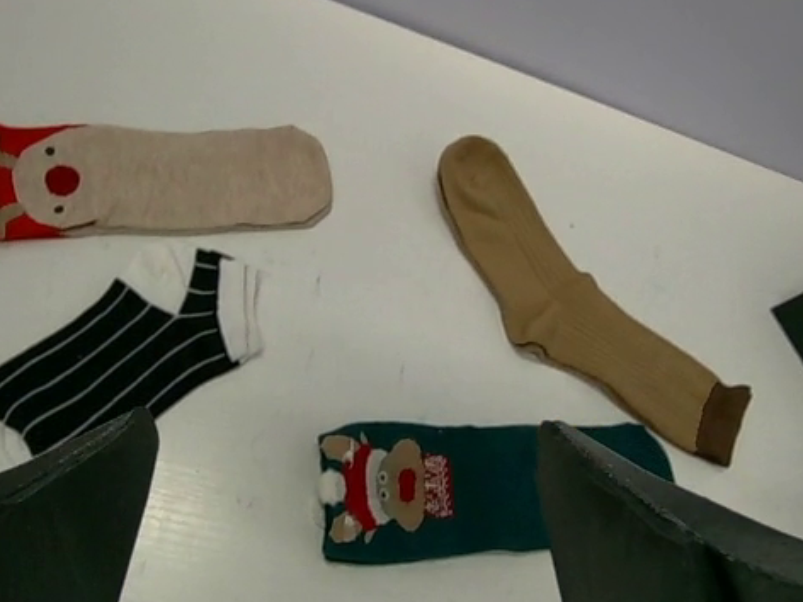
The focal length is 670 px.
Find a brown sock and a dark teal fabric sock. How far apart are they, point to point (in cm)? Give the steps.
Brown sock: at (560, 315), depth ≈ 50.3 cm
Dark teal fabric sock: at (409, 492), depth ≈ 42.3 cm
Gap across the image ≈ 16.7 cm
Depth gap = 50.3 - 42.3 = 8.0 cm
Straight-line distance = sqrt(gap across the image^2 + depth gap^2) = sqrt(16.7^2 + 8.0^2) = 18.5 cm
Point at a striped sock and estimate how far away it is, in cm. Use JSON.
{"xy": [170, 327], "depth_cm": 42.0}
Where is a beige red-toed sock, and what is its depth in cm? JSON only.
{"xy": [63, 179], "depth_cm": 43.1}
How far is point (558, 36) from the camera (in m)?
0.559
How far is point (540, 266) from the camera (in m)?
0.516
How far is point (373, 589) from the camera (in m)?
0.408
